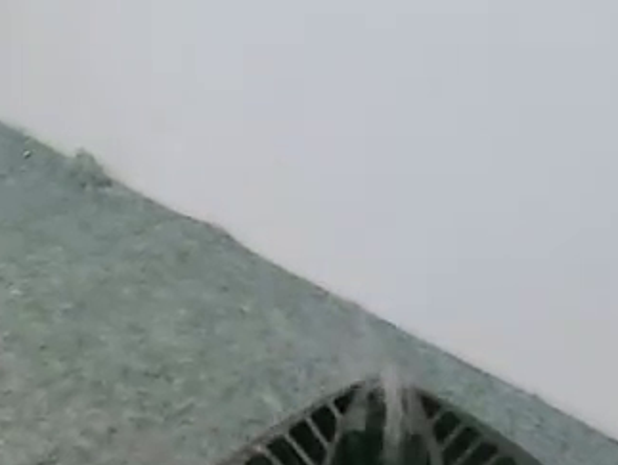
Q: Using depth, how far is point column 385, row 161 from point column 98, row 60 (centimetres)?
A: 19.9 centimetres or so.
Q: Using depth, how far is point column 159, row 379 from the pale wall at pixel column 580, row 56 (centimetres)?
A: 25.8 centimetres or so.
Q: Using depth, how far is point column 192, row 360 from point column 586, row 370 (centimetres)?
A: 21.0 centimetres or so.
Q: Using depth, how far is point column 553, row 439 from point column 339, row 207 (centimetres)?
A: 17.9 centimetres or so.
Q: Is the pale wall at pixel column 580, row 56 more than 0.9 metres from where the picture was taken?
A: No
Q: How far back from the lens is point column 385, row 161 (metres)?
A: The camera is 0.486 metres from point column 385, row 161.
